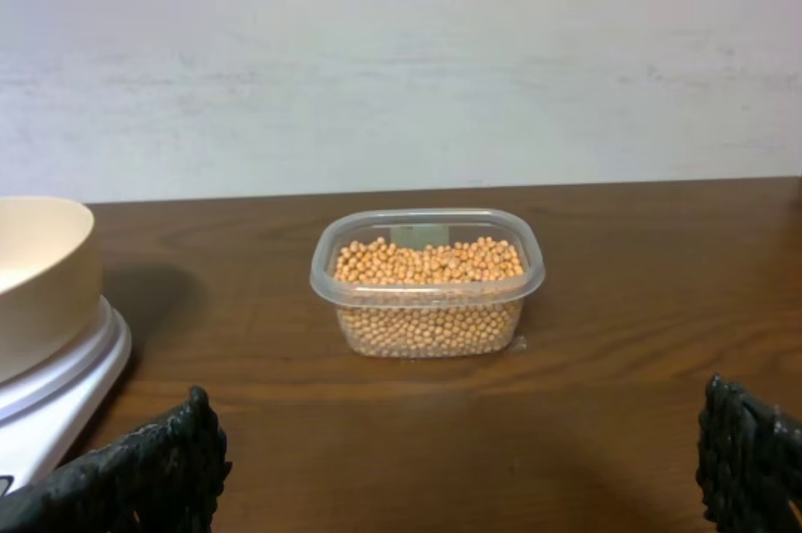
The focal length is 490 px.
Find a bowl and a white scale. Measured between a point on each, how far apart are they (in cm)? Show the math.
Bowl: pixel (26, 292), depth ≈ 25.5 cm
White scale: pixel (35, 408), depth ≈ 28.0 cm
Offset across the image ≈ 7.1 cm
Depth offset = 28.0 − 25.5 = 2.5 cm
Total distance = √(offset across the image² + depth offset²) = √(7.1² + 2.5²) = 7.5 cm
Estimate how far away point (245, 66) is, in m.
0.516
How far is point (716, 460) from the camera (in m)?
0.084
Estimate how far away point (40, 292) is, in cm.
26.4
